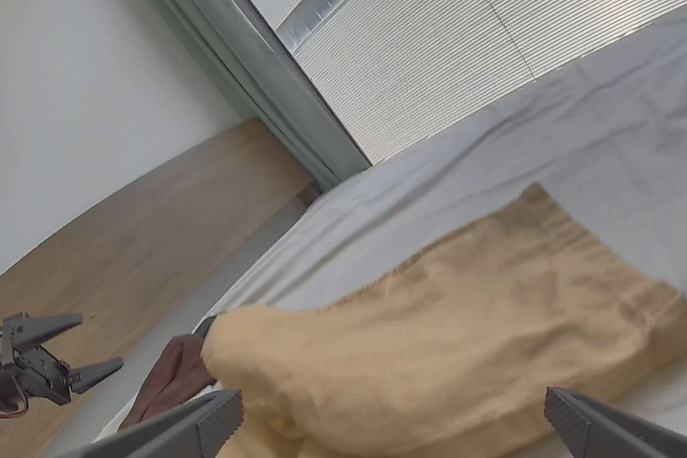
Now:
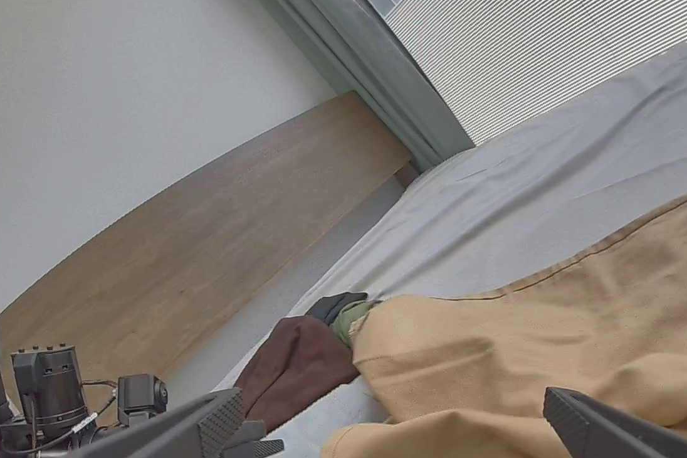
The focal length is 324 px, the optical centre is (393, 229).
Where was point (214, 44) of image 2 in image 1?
[124, 73]
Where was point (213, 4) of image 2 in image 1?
[125, 31]
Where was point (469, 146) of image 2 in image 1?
[363, 169]
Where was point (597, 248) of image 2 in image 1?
[395, 271]
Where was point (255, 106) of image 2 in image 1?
[161, 134]
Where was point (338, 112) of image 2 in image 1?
[241, 138]
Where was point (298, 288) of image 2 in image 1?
[199, 309]
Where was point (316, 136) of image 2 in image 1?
[218, 162]
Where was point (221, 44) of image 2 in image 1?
[131, 72]
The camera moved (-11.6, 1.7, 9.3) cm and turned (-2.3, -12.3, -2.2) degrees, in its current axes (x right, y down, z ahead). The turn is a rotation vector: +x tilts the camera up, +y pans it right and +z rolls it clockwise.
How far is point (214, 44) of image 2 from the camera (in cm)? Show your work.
In image 1: (124, 73)
Lens distortion: too large to triangulate
Depth: about 104.1 cm
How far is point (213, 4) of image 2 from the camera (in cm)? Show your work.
In image 1: (125, 31)
Lens distortion: too large to triangulate
Depth: about 107.3 cm
